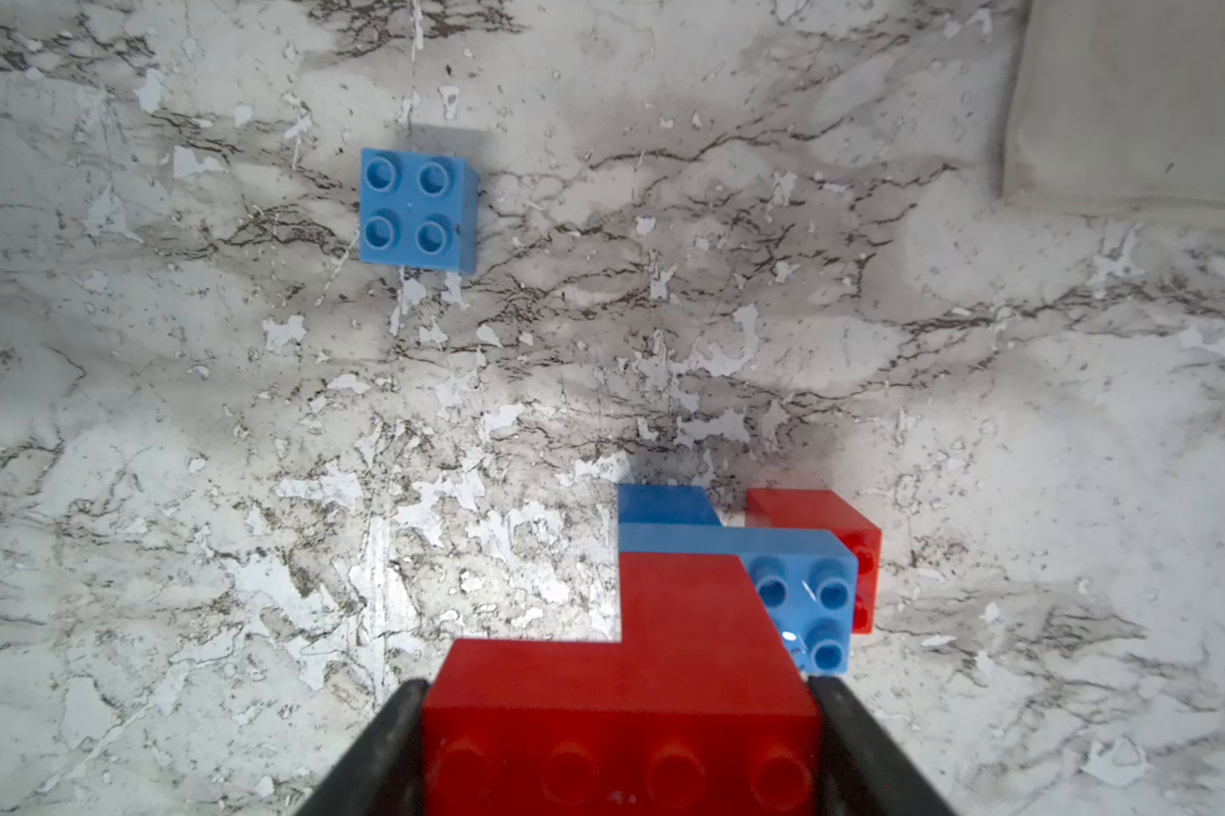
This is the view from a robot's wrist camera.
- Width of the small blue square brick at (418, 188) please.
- Roughly 0.035 meters.
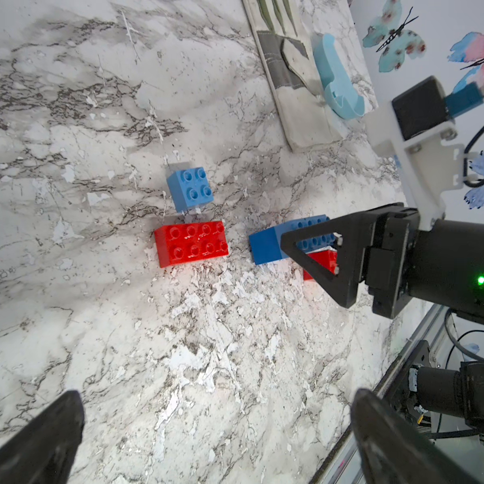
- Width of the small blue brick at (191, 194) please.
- Roughly 0.036 meters.
